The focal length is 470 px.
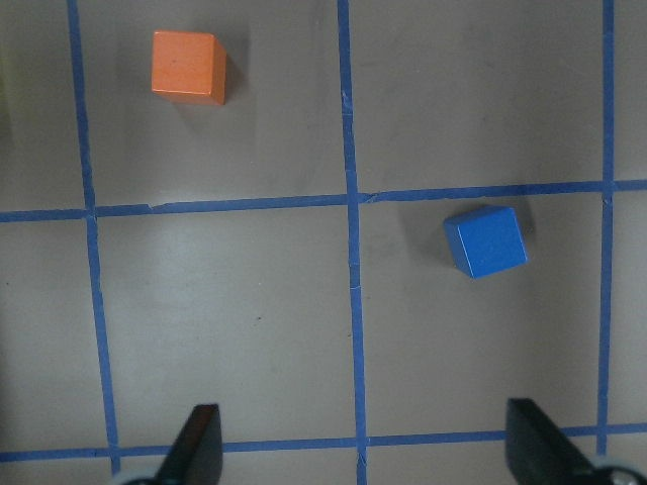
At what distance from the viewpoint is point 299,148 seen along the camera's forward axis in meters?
0.43

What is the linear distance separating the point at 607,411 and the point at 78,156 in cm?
56.1

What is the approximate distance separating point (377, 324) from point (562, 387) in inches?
7.52

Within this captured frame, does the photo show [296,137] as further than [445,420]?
No

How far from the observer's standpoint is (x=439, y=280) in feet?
1.46

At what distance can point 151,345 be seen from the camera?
0.45 metres

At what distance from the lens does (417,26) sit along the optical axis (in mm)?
419

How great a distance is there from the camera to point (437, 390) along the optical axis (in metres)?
0.46

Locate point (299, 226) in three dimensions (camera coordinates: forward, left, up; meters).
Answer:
(0.439, 0.024, 0.015)

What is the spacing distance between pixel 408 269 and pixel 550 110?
193 mm

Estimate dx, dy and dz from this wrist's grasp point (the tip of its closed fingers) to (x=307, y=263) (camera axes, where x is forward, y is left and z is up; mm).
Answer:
(283, 29, 38)

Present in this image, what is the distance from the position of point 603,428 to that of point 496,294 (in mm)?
175

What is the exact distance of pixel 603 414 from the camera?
1.505ft

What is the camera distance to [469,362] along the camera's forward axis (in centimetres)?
45.3

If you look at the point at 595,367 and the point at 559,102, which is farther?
the point at 595,367

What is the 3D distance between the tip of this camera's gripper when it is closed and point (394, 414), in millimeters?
324

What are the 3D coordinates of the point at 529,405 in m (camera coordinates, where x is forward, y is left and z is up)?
(0.137, -0.059, -0.048)

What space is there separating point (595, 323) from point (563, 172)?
0.15m

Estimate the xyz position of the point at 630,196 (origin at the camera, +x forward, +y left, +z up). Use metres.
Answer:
(0.435, -0.283, 0.043)

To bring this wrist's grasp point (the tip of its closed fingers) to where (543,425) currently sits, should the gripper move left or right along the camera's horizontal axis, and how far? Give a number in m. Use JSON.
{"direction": "right", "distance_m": 0.046}

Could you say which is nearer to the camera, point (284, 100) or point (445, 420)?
point (284, 100)

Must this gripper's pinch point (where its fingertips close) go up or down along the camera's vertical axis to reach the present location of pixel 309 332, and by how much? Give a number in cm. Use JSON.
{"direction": "down", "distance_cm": 2.9}

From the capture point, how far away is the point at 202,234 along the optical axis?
440 mm

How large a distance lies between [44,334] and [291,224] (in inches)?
10.28

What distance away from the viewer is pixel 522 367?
1.488ft
